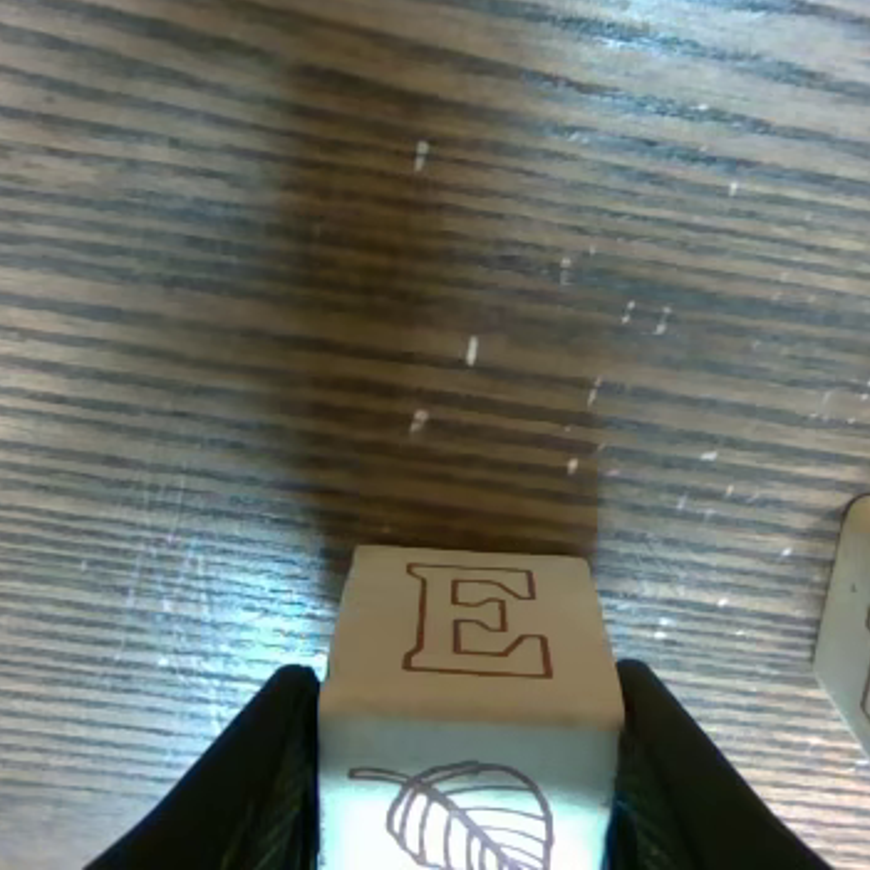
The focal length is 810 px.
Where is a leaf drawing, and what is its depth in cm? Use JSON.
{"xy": [469, 819], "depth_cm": 8.2}
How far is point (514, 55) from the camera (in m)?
0.083
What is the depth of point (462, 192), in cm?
8.8
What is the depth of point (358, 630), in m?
0.090
